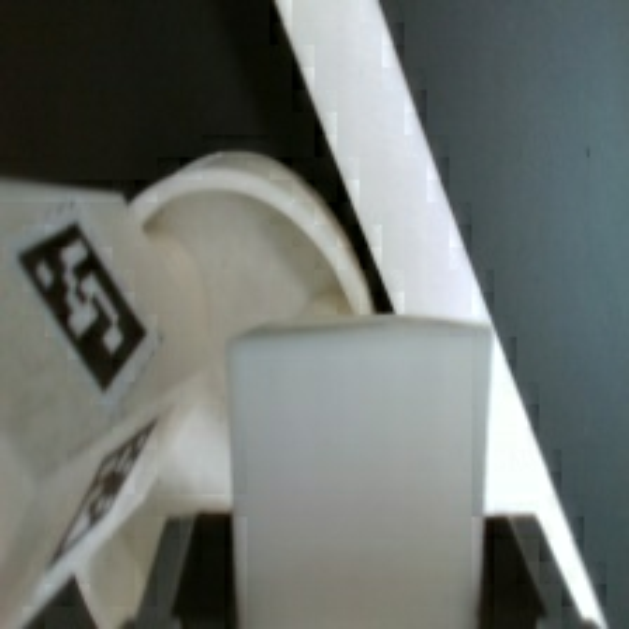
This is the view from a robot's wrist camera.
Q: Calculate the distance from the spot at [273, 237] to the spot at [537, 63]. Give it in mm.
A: 88 millimeters
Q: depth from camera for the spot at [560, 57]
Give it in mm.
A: 140 millimeters
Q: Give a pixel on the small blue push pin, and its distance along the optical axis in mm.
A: no small blue push pin visible
